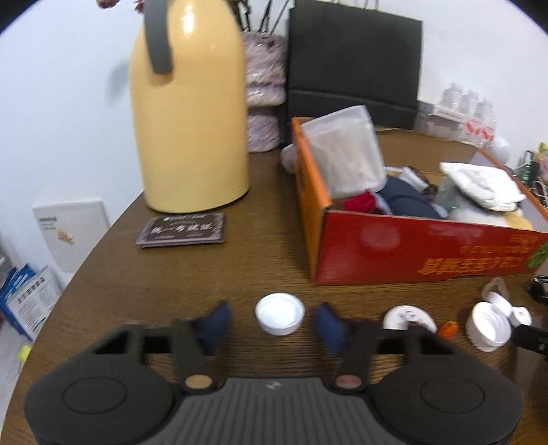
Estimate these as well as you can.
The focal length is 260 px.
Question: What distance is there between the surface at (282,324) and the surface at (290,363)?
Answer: 1.0 inches

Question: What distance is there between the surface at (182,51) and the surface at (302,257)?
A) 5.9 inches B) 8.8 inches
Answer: B

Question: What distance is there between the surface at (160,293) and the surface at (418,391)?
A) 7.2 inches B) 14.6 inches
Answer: A

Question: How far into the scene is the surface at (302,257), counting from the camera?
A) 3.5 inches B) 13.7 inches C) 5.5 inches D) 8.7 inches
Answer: D

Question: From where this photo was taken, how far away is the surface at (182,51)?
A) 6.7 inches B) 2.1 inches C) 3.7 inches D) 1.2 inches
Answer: A

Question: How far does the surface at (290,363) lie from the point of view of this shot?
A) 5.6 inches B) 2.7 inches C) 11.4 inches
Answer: A

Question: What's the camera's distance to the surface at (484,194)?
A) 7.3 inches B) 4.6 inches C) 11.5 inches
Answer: A

